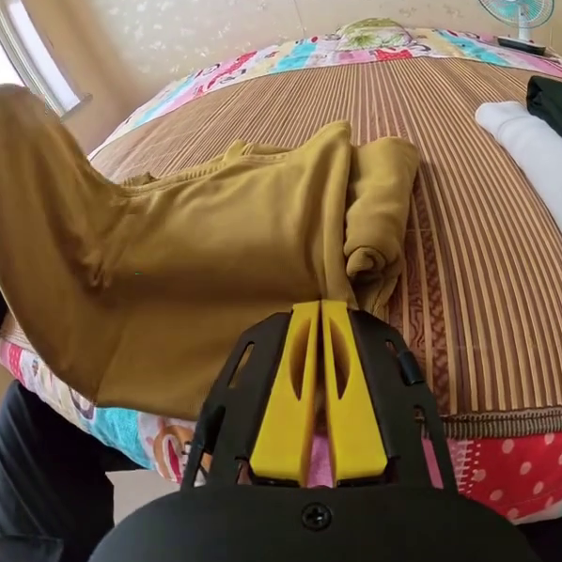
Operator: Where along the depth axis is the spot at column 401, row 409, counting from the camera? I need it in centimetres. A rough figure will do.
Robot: 6 centimetres
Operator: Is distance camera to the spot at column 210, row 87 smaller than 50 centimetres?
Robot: Nope
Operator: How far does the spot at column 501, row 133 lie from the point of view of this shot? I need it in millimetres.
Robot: 193 millimetres
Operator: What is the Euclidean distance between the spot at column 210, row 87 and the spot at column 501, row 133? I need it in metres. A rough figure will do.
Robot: 0.91 metres
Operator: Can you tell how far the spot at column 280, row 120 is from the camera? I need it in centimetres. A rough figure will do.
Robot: 39 centimetres
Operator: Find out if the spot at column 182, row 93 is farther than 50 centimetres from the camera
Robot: Yep
